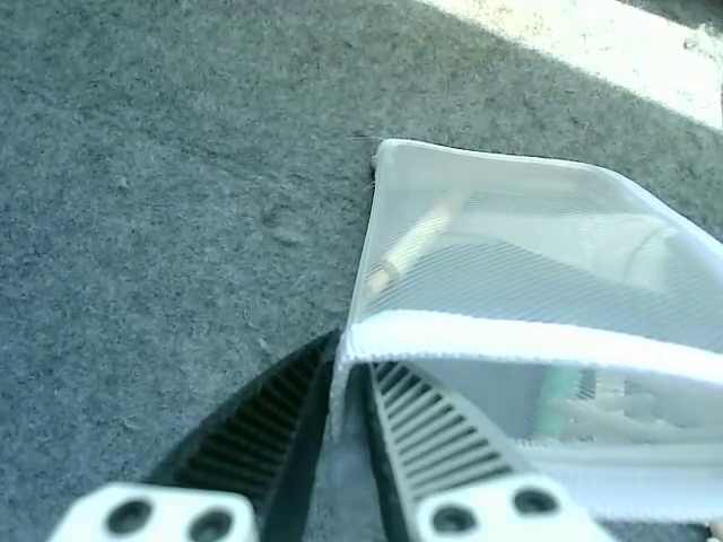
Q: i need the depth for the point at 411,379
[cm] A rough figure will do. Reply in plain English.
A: Estimated at 11 centimetres.
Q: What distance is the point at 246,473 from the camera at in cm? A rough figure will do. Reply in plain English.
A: Somewhere near 9 centimetres.
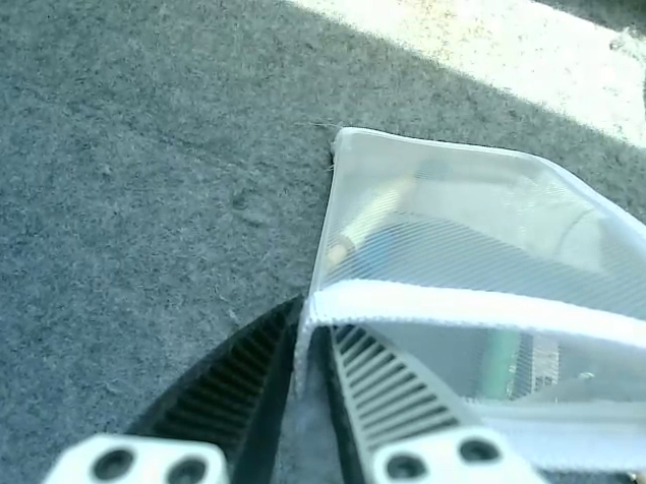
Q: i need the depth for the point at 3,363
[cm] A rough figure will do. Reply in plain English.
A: Estimated at 26 centimetres.
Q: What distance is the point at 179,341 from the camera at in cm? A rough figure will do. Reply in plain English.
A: Somewhere near 27 centimetres.
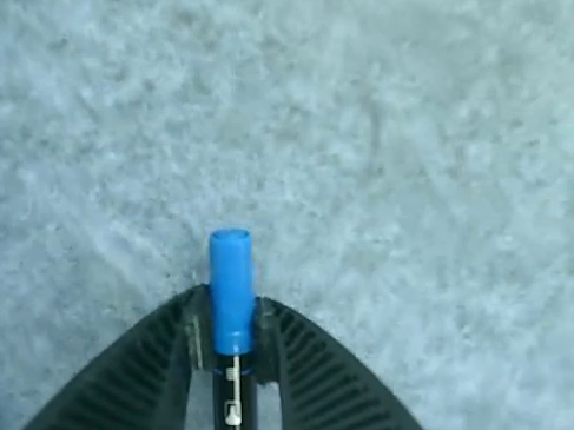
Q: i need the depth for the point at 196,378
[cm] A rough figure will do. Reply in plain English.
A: Estimated at 14 centimetres.
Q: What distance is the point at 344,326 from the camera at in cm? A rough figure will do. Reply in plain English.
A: Somewhere near 14 centimetres.
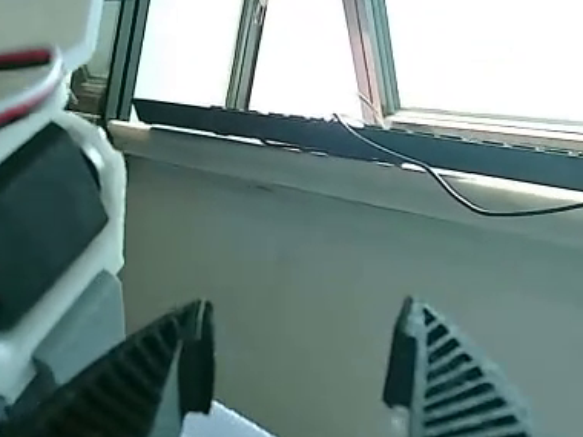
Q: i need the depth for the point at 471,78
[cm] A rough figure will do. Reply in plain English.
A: Estimated at 90 centimetres.
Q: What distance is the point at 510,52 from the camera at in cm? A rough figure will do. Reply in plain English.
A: Somewhere near 85 centimetres.
